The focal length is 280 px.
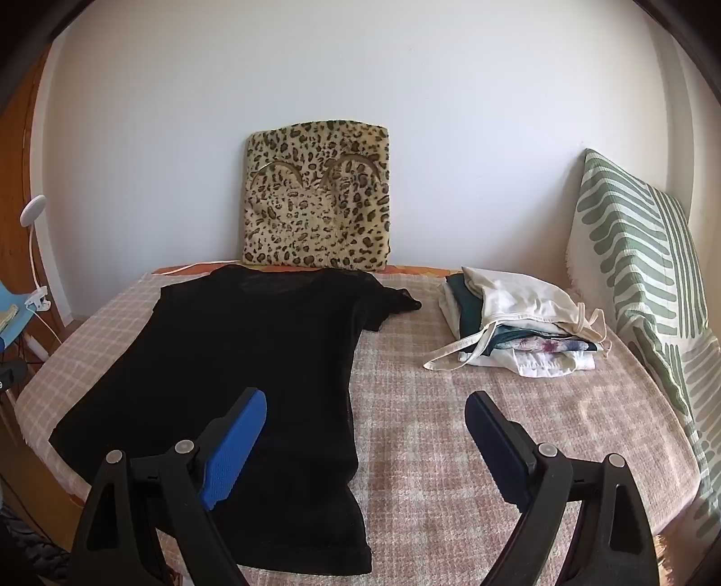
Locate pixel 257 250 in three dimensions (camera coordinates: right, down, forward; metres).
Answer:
(-0.263, -0.157, 0.644)

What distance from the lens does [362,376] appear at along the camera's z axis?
0.333 meters

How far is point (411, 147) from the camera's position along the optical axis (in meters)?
0.588

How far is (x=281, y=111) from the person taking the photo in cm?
55.1

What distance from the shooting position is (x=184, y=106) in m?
0.526

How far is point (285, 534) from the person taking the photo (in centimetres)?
15.7

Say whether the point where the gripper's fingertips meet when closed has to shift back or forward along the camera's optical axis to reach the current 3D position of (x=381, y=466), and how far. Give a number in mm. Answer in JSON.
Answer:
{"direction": "forward", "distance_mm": 97}

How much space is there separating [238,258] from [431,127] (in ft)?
2.155

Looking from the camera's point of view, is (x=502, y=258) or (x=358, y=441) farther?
(x=502, y=258)

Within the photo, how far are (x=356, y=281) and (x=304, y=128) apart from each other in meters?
0.402

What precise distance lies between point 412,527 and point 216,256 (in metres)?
0.851

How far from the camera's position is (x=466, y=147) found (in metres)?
0.572

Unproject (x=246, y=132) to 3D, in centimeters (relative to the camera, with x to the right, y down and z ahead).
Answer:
(-31.3, -48.4, 58.1)

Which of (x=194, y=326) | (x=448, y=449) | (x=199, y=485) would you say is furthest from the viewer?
(x=194, y=326)

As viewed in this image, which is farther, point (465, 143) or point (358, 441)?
point (465, 143)

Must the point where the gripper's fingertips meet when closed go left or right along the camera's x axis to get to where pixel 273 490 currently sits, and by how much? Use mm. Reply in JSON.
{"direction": "left", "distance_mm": 76}

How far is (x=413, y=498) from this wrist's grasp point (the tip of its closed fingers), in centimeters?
14.6

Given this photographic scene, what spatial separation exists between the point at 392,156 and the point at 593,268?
59.7 centimetres

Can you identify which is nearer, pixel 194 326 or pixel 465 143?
pixel 194 326

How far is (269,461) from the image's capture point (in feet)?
0.707

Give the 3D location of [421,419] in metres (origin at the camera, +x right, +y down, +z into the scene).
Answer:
(0.061, 0.112, 0.274)

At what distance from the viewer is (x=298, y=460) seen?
21.8cm

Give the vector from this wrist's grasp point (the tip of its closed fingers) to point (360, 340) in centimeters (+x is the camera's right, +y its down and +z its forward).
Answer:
(-0.5, 0.2, 26.3)

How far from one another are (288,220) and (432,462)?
59.1 cm

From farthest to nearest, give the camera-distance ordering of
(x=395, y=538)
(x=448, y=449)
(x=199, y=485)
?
(x=448, y=449)
(x=395, y=538)
(x=199, y=485)

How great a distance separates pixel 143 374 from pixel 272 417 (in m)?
0.216

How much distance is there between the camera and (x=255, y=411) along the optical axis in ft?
0.315
